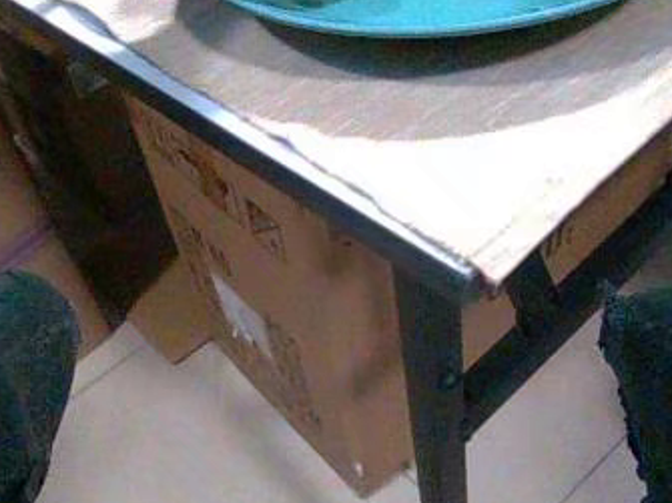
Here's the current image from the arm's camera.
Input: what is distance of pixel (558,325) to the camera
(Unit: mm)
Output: 489 millimetres.
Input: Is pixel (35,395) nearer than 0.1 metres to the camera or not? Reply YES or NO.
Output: YES.
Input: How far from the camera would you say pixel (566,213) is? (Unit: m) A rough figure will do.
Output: 0.26 metres.
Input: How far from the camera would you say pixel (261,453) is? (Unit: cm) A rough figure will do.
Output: 92 centimetres.
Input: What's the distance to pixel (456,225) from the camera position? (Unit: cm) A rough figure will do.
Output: 25 centimetres.
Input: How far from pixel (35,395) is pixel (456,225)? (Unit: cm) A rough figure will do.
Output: 18 centimetres.
